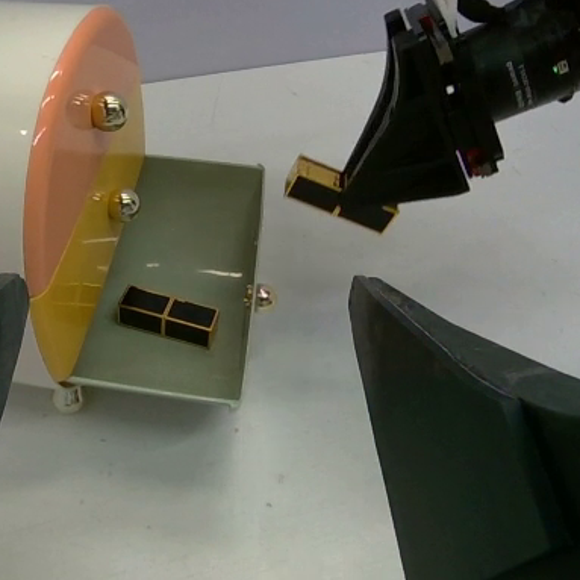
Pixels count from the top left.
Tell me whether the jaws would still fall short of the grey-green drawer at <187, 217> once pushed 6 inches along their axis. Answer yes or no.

Yes

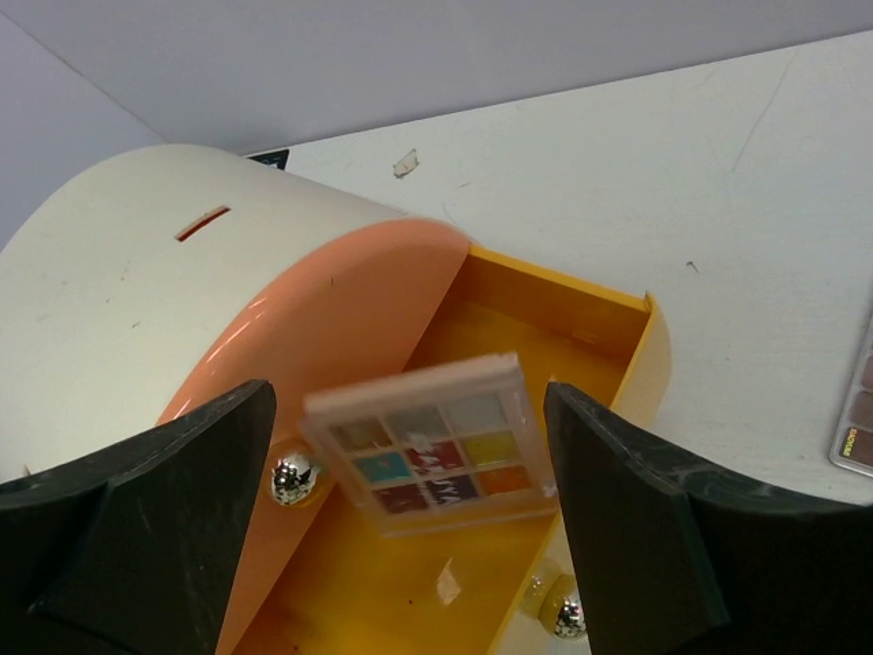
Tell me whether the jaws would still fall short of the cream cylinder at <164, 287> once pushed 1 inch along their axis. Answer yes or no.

Yes

